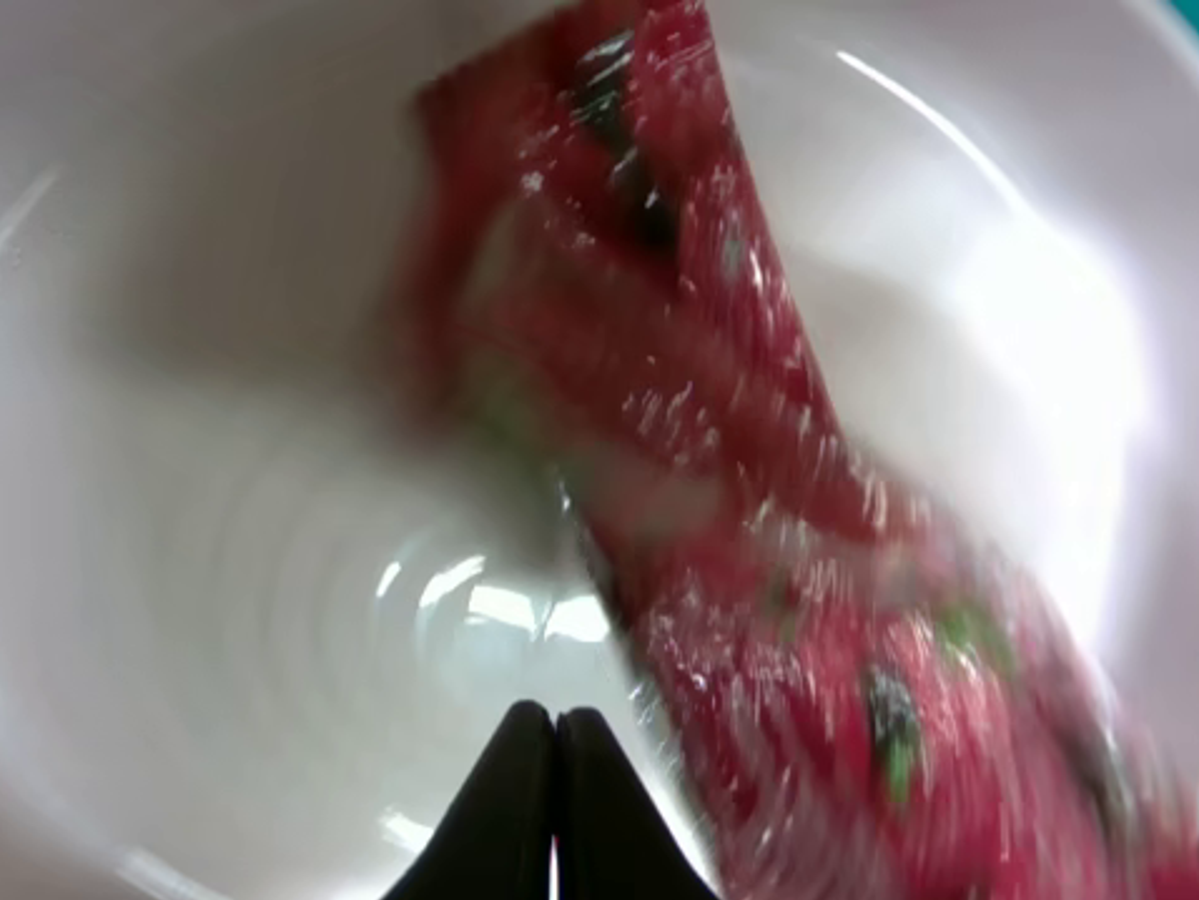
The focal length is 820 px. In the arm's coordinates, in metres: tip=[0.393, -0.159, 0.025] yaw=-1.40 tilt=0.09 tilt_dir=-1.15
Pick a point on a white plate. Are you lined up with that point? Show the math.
White plate: at (161, 615)
Going straight down, the gripper lands at: (538, 637)
Offset right in the picture ≈ -0.051 m
Offset up in the picture ≈ 0.005 m
Picture right, in the arm's axes = (cos(yaw), sin(yaw)) = (cos(-1.40), sin(-1.40)) = (0.170, -0.985)
Picture up, in the arm's axes = (-sin(yaw), cos(yaw)) = (0.985, 0.170)
Move = offset right * picture right + offset up * picture up = -0.051 * (0.170, -0.985) + 0.005 * (0.985, 0.170) = (-0.004, 0.051) m
Goal = tip + move = (0.393, -0.159) + (-0.004, 0.051) = (0.389, -0.108) m
Length of the move = sqrt((-0.004)^2 + 0.051^2) = 0.051 m
Lined up (within 0.02 m)? 0.051 >= 0.02, so no
